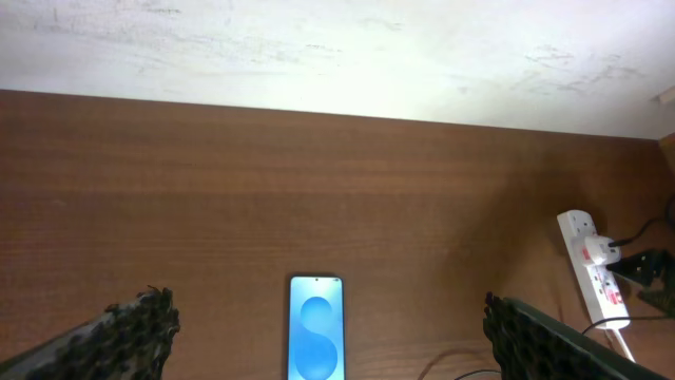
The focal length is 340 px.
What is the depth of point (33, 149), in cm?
44.9
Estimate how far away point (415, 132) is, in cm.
64.4
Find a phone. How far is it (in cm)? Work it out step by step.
Pixel: (314, 307)
Opposite edges: (289, 328), (343, 328)
Size in the image = 343 − 289 = 54 px
True size ≈ 7.2 cm
Distance from the camera = focal length × true size ÷ size in the image = 340 × 7.2 ÷ 54 = 45.3 cm
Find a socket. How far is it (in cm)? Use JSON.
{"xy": [603, 299], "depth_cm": 58.4}
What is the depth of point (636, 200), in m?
0.749
